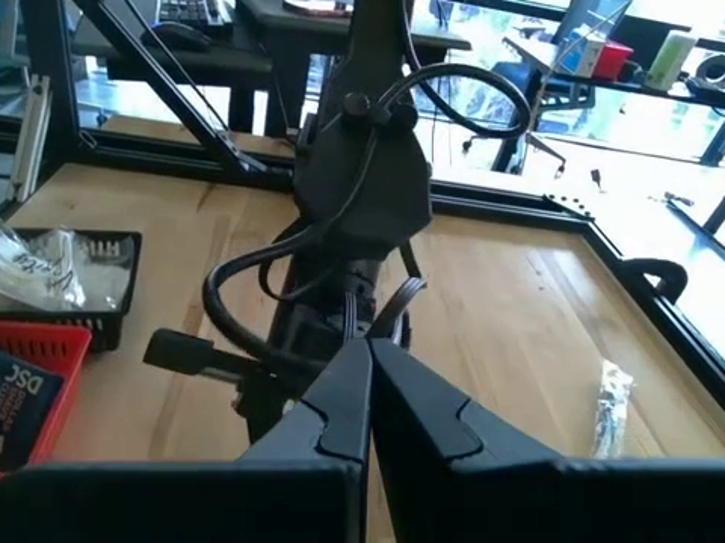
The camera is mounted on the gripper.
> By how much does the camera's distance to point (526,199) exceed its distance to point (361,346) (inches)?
about 25.6 inches
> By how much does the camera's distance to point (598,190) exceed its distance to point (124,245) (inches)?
about 111.4 inches
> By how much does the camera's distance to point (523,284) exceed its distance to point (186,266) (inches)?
about 4.1 inches
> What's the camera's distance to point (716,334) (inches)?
about 85.4 inches
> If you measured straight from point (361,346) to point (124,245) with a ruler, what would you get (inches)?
about 14.8 inches
